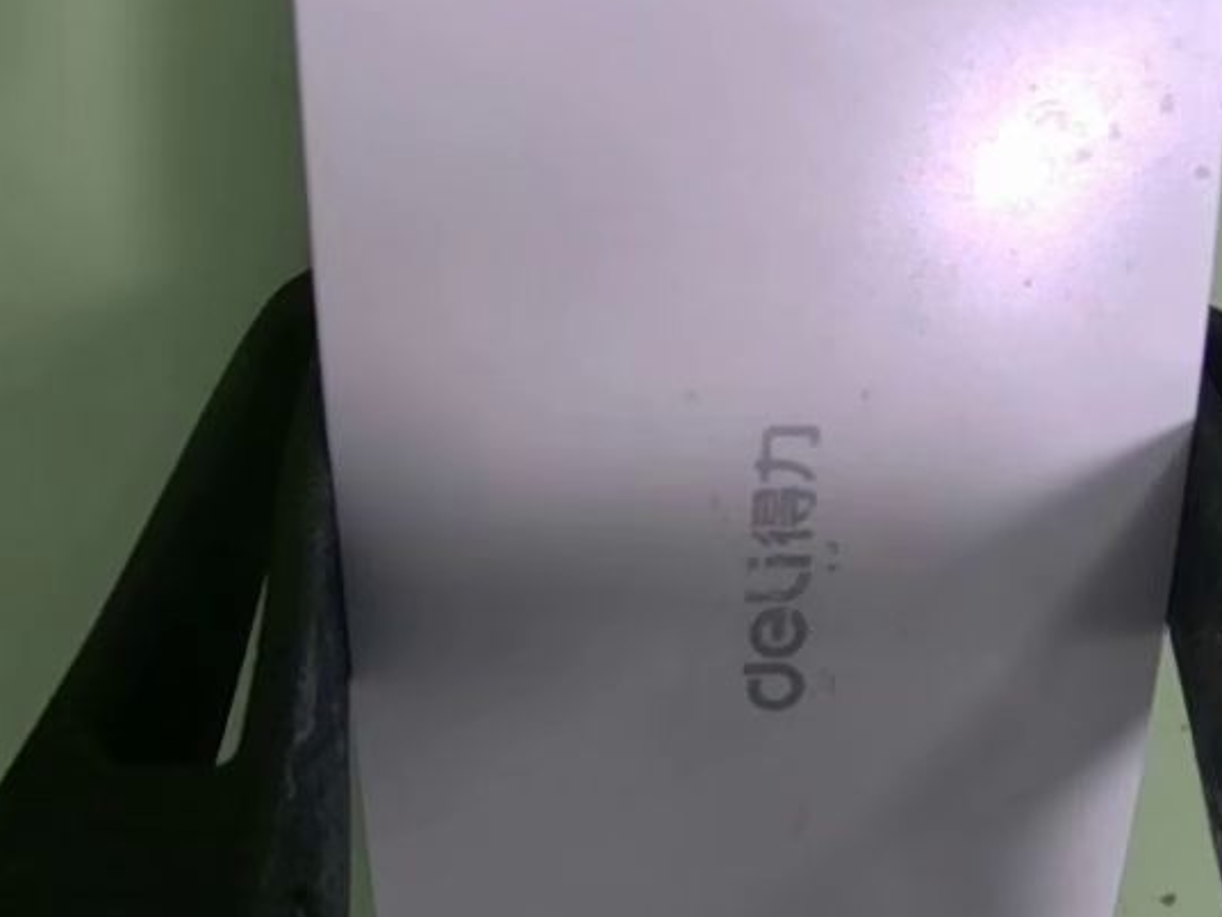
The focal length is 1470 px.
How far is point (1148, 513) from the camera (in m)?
0.109
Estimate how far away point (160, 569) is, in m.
0.094
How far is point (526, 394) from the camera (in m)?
0.103
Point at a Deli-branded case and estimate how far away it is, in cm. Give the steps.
Pixel: (752, 290)
Opposite edges: (319, 340), (1202, 340)
Size in the image = 1202 − 319 = 883 px
Actual size ≈ 6.2 cm
Distance from the camera = focal length × actual size ÷ size in the image = 1470 × 6.2 ÷ 883 = 10.3 cm
